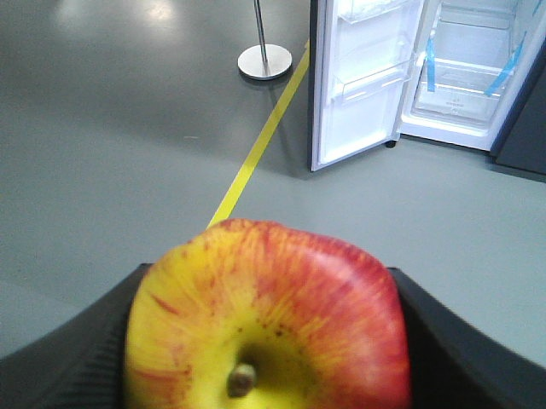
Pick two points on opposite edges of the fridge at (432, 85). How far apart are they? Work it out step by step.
Physical size: about 73.1 cm
Opposite edges: (309, 85), (522, 85)
Size in pixels = 522 - 309 = 213 px
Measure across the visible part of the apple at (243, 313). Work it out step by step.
Physical size: about 5.9 cm
Opposite edges: (130, 313), (402, 313)
Size in pixels = 402 - 130 = 272 px
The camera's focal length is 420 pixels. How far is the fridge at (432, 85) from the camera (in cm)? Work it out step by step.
Depth = focal length * physical size / size in pixels = 420 * 73.1 / 213 = 144.1 cm
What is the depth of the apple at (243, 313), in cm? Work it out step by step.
Depth = focal length * physical size / size in pixels = 420 * 5.9 / 272 = 9.1 cm
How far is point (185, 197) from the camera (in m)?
1.629
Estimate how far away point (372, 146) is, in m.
1.734
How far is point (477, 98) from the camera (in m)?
1.551
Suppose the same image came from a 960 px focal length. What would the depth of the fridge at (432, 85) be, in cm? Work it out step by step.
Depth = focal length * physical size / size in pixels = 960 * 73.1 / 213 = 329.5 cm
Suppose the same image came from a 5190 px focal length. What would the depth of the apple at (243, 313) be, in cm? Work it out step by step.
Depth = focal length * physical size / size in pixels = 5190 * 5.9 / 272 = 112.6 cm
